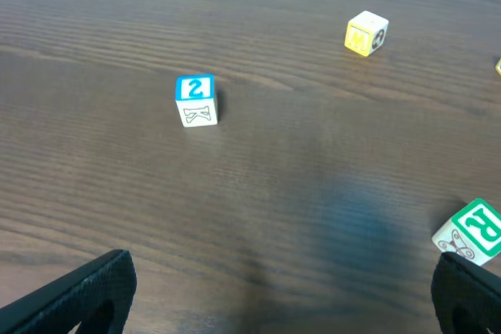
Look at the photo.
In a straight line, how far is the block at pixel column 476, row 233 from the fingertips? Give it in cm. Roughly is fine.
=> 15 centimetres
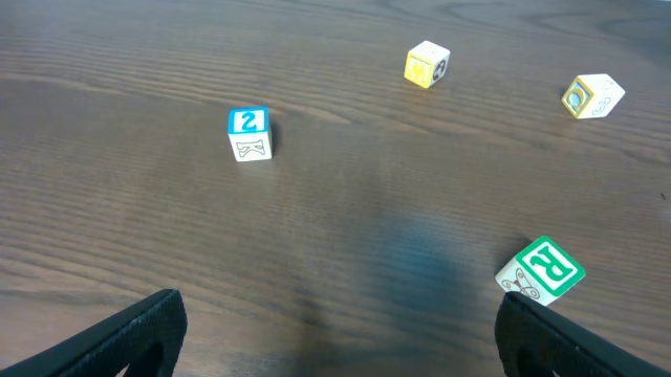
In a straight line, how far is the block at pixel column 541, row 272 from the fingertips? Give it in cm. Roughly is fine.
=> 15 centimetres
